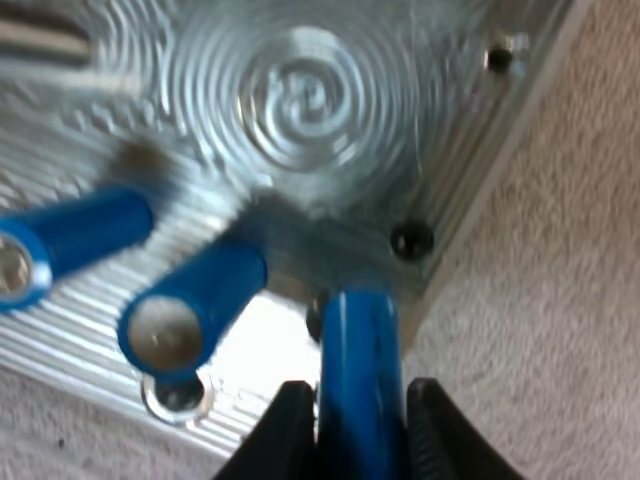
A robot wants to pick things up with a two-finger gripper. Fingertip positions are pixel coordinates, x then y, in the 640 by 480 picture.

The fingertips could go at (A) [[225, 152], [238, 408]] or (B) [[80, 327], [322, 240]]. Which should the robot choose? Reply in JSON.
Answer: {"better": "A", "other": "blocked"}

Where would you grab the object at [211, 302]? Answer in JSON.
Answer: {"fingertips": [[211, 391], [229, 177]]}

